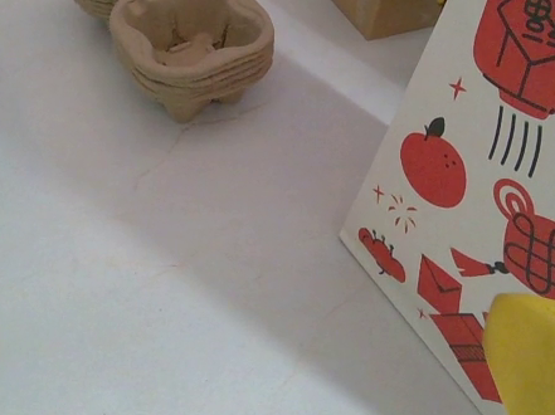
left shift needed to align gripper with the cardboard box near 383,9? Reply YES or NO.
NO

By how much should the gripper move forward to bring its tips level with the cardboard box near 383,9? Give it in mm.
367

